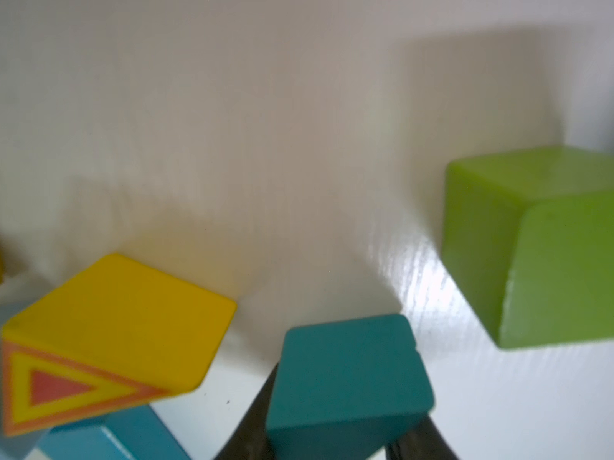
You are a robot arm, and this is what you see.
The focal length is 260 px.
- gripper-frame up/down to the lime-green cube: Up by 6.6 centimetres
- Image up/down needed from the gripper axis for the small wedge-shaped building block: Up
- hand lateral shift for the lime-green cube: Right by 3.8 centimetres
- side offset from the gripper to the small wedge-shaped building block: Right by 0.3 centimetres
